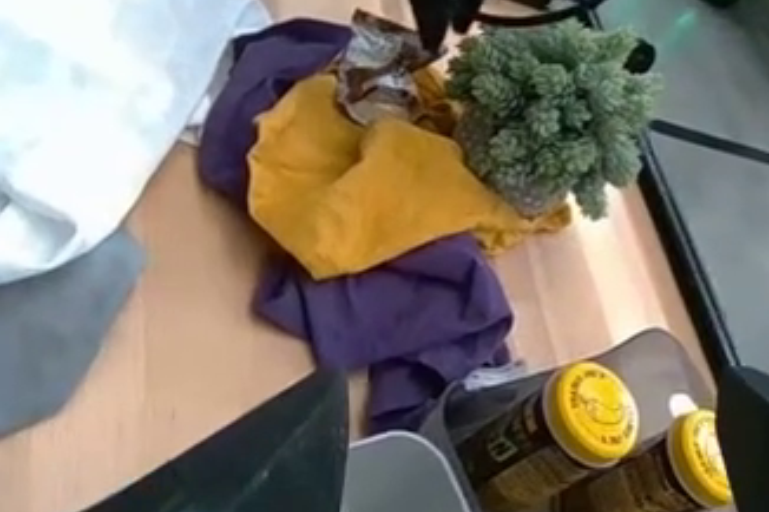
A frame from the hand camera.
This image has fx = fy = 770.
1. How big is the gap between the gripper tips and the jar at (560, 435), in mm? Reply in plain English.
The jar at (560, 435) lies roughly 260 millimetres from the fingertips.
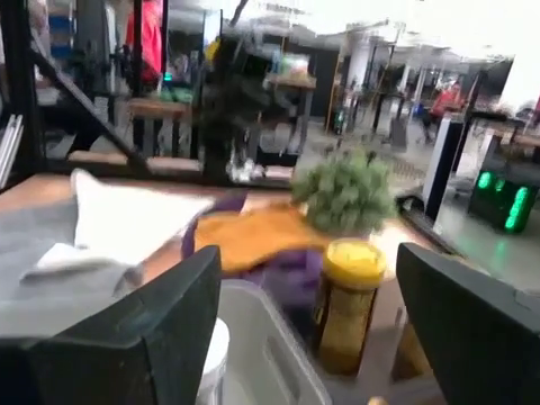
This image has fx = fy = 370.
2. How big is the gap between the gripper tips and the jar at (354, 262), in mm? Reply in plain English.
The jar at (354, 262) lies roughly 183 millimetres from the fingertips.
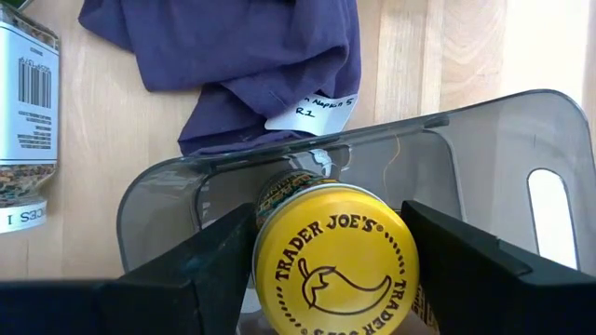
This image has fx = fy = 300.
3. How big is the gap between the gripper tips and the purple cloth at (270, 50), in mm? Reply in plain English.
The purple cloth at (270, 50) lies roughly 95 millimetres from the fingertips.
